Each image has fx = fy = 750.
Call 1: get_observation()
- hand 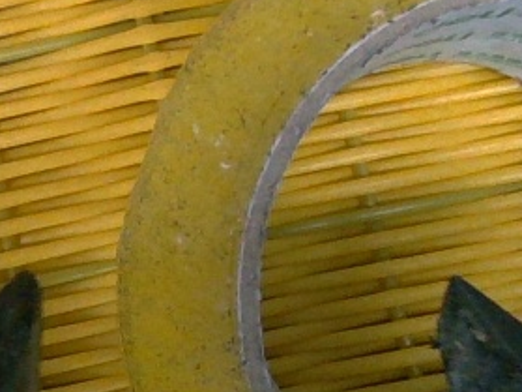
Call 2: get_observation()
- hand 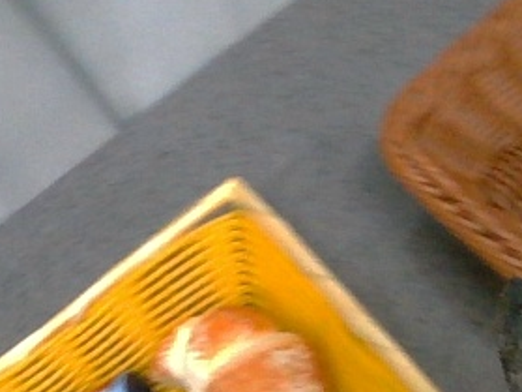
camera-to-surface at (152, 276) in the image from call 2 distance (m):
0.368
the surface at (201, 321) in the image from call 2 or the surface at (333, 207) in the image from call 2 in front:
surface at (201, 321) in the image from call 2
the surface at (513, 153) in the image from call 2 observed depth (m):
0.398
